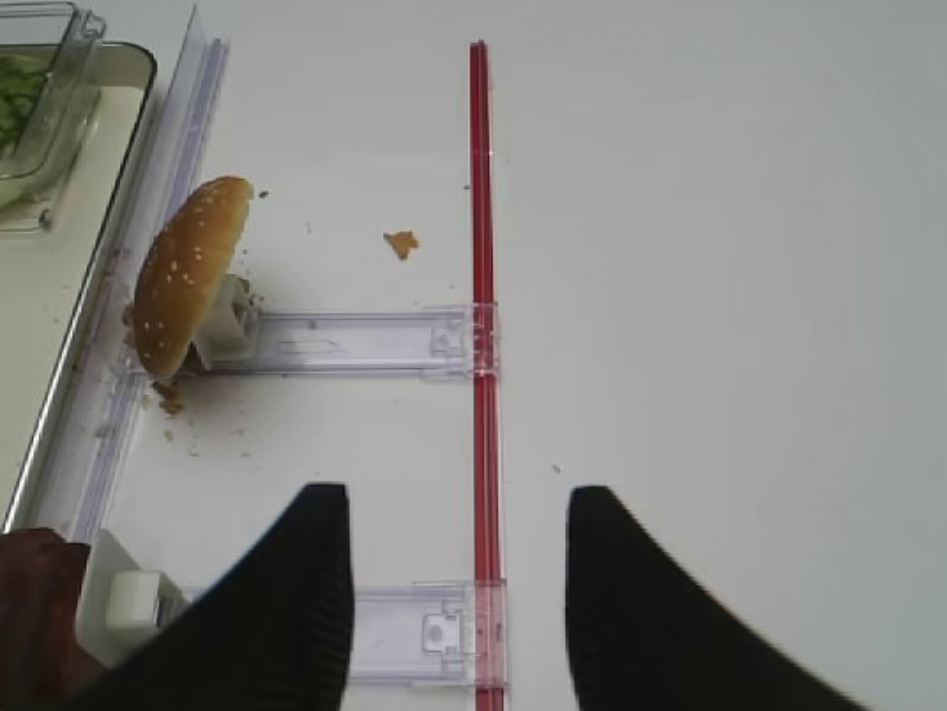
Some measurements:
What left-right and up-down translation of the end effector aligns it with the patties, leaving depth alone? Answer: 14.1 centimetres to the left, then 12.0 centimetres down
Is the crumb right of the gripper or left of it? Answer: left
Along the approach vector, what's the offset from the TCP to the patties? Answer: 12.3 centimetres
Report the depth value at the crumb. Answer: 44.8 centimetres
